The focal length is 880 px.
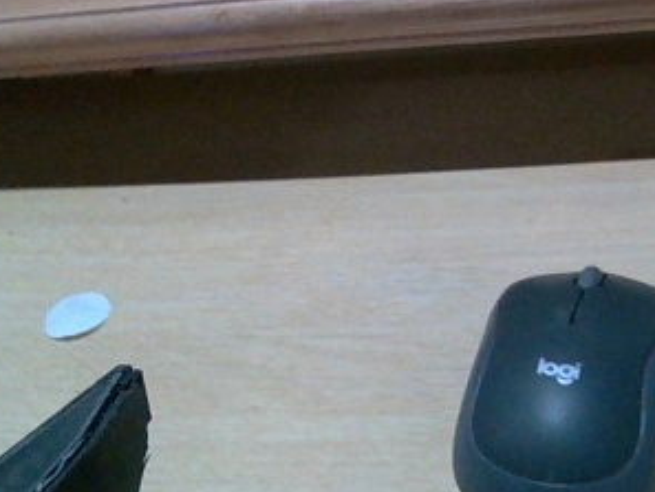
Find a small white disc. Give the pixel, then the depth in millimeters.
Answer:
[76, 314], 344 millimeters

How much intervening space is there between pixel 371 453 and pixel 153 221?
159 mm

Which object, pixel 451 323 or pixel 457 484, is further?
pixel 451 323

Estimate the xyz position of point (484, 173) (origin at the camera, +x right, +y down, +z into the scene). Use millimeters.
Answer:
(64, -30, 351)

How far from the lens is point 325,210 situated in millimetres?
356

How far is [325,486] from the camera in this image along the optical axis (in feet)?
0.853

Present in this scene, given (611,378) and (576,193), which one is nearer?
(611,378)

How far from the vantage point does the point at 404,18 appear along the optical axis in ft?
1.055

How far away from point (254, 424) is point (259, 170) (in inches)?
5.40

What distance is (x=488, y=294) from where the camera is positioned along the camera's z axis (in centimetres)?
30.2

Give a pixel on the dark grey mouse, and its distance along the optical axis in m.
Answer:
(572, 400), 0.219 m

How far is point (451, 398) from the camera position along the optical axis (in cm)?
27.3

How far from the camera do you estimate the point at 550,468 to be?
0.707ft

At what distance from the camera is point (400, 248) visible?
331 mm

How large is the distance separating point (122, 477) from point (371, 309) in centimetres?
21.6

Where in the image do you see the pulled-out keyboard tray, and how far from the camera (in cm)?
(272, 283), 33.3 cm

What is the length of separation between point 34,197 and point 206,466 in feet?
0.616

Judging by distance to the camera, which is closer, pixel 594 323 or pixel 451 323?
pixel 594 323

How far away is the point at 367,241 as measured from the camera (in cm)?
33.7

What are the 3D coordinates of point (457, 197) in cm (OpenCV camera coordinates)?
(5.2, -1.9, 34.3)
